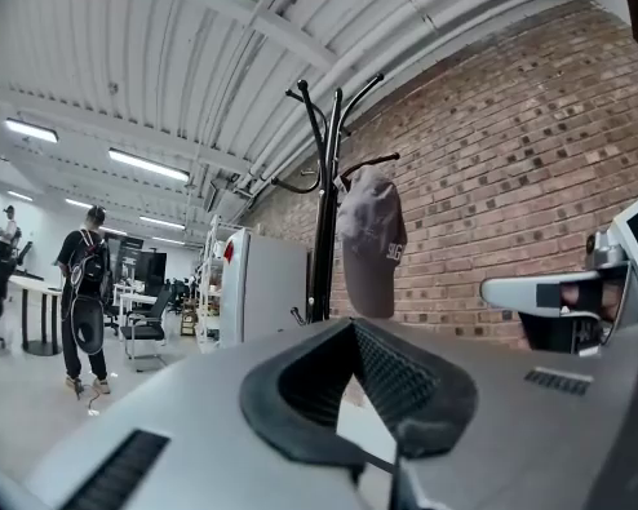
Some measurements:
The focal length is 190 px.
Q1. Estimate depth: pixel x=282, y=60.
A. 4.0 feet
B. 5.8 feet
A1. A. 4.0 feet

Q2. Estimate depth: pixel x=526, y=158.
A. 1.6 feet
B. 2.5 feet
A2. A. 1.6 feet

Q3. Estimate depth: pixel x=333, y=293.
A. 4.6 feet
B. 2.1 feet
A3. A. 4.6 feet

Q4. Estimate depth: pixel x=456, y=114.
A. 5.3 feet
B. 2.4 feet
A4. B. 2.4 feet

